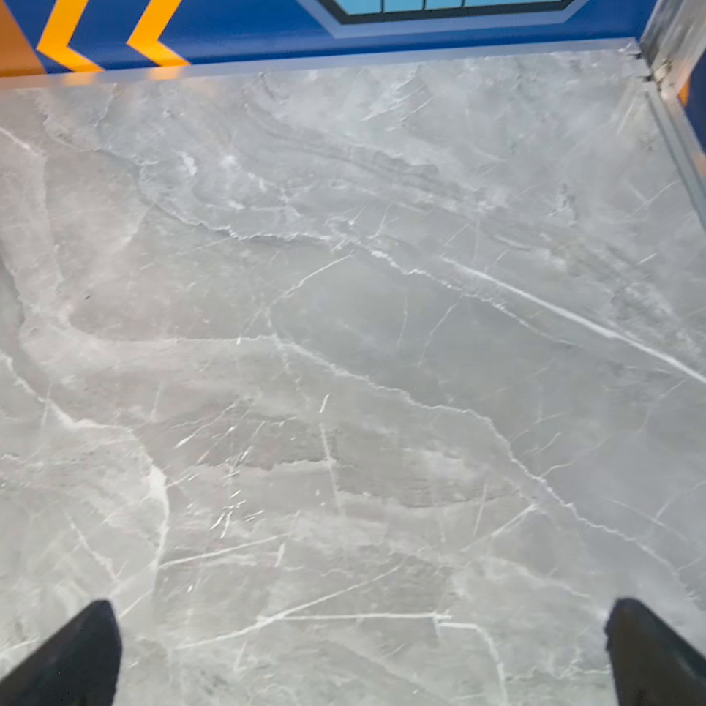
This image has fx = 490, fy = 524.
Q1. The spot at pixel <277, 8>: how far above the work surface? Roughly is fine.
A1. 2 cm

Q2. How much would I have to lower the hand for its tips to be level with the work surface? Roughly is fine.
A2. 18 cm

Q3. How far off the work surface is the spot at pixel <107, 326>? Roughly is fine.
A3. 0 cm

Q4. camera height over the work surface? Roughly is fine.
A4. 29 cm

